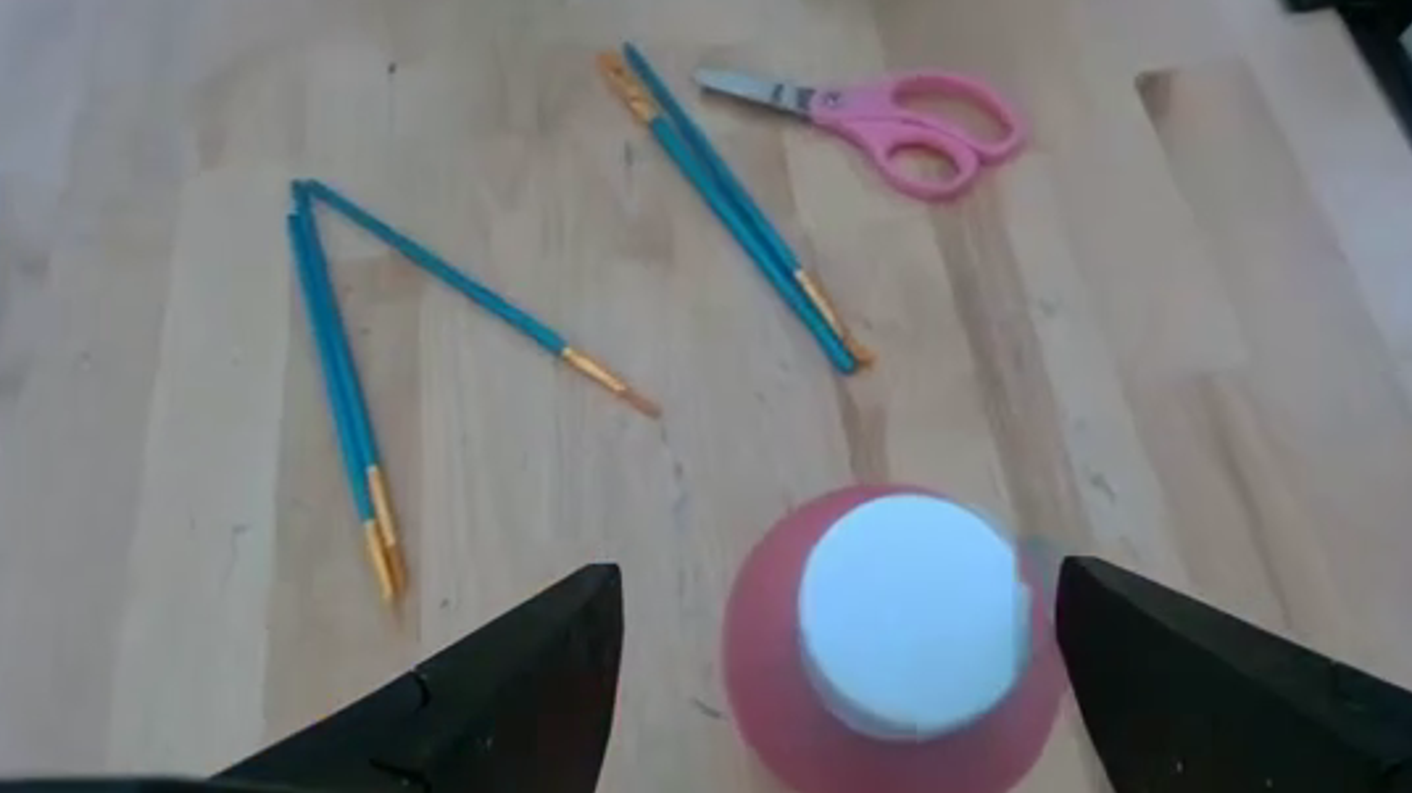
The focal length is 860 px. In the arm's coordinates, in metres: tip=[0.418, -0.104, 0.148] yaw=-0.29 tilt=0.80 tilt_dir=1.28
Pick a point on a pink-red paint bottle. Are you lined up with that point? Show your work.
Pink-red paint bottle: pixel (894, 667)
Spot straight below the gripper: (833, 586)
Gap right in the image ≈ 0.005 m
Gap up in the image ≈ -0.012 m
Image right, in the arm's axes = (cos(yaw), sin(yaw)) = (cos(-0.29), sin(-0.29)) = (0.958, -0.286)
Image up, in the arm's axes = (-sin(yaw), cos(yaw)) = (0.286, 0.958)
Move = gap right × image right + gap up × image up = 0.005 × (0.958, -0.286) + (-0.012) × (0.286, 0.958) = (0.001, -0.013) m
Goal = tip + move = (0.418, -0.104) + (0.001, -0.013) = (0.419, -0.117) m
Length of the move = √(0.001² + (-0.013)²) = 0.013 m
Lined up (within 0.02 m)? 0.013 < 0.02, so yes
